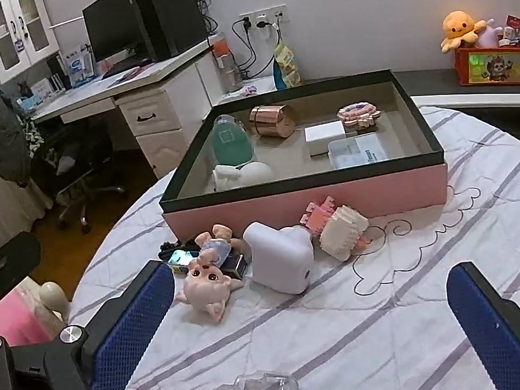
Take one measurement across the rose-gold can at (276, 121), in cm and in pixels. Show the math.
Actual span ≈ 6.5 cm
Endpoints: (249, 120), (294, 122)
Span in pixels = √((294 − 249)² + (122 − 120)²) = 45 px
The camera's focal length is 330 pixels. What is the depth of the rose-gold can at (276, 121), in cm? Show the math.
Distance from the camera = focal length × actual span / span in pixels = 330 × 6.5 / 45 = 47.7 cm
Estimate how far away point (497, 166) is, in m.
0.312
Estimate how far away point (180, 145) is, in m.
1.318
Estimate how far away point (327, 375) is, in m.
0.192
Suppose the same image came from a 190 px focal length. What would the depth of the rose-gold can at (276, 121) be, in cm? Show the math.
Distance from the camera = focal length × actual span / span in pixels = 190 × 6.5 / 45 = 27.4 cm
